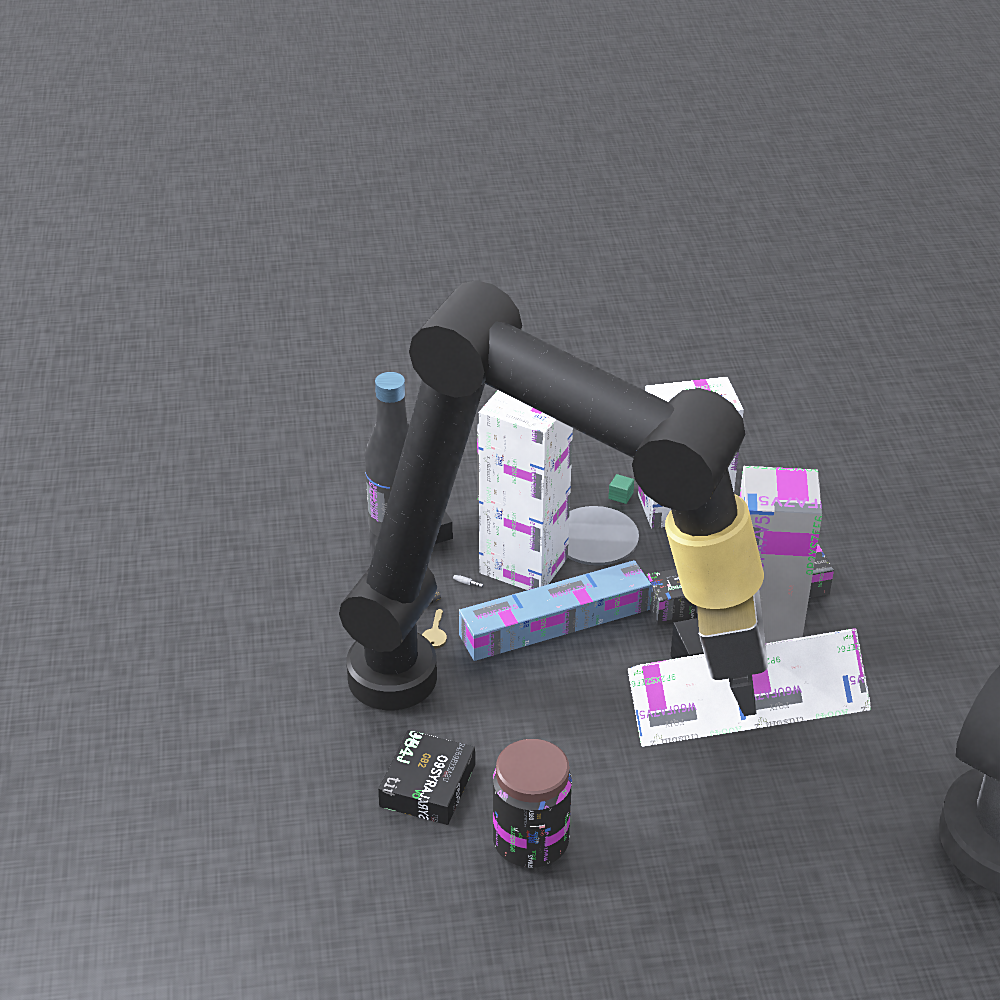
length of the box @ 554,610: 0.2 m.
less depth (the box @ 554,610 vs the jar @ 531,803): The jar.
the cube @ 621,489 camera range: 2.0 m.
